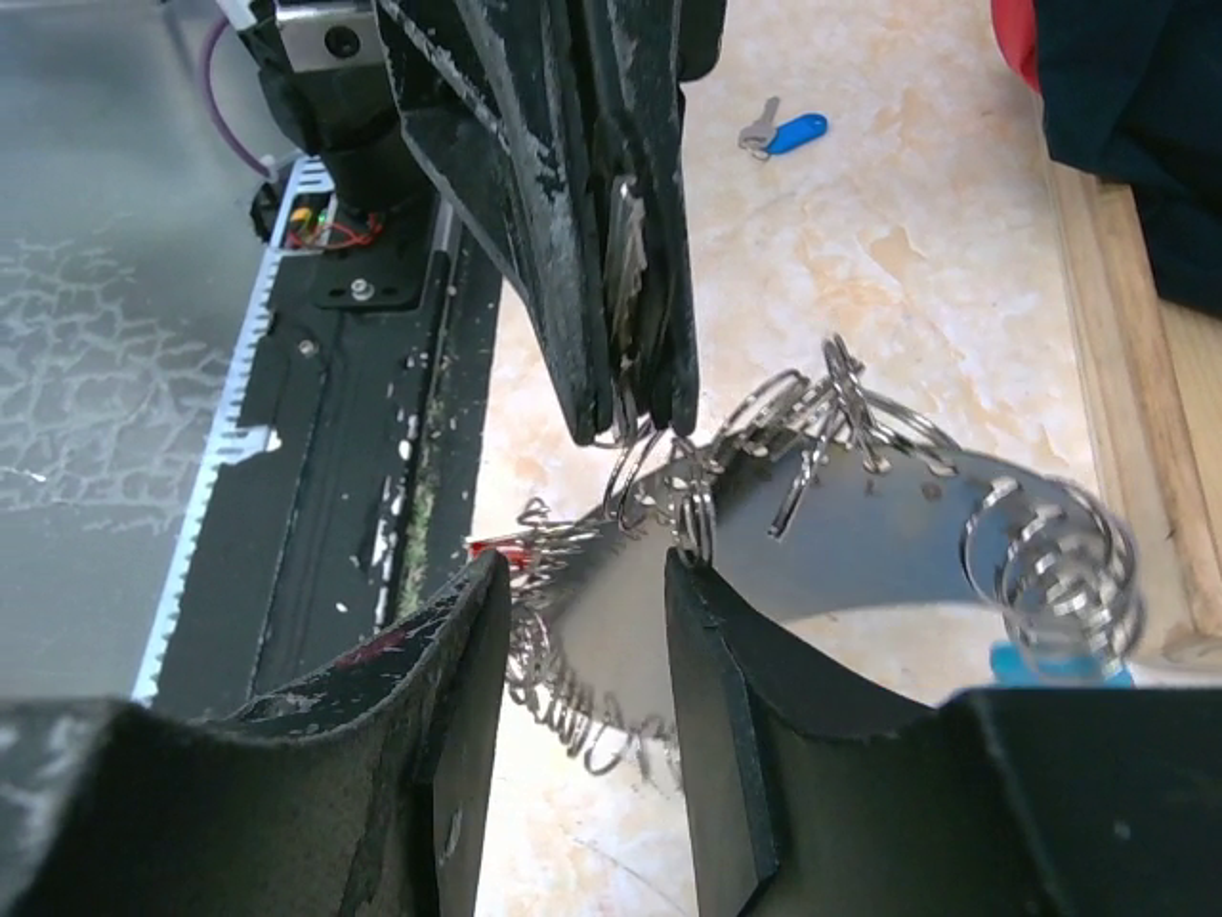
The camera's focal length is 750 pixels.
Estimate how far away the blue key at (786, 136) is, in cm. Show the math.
Physical size ~ 4.6 cm
Opposite edges: (764, 147), (825, 119)
Apparent size = sqrt((825 - 764)**2 + (147 - 119)**2) = 67 px
Depth = focal length * physical size / apparent size = 750 * 4.6 / 67 = 51.5 cm
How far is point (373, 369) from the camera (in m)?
0.457
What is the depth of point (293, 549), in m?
0.409
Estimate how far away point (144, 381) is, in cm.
46.9
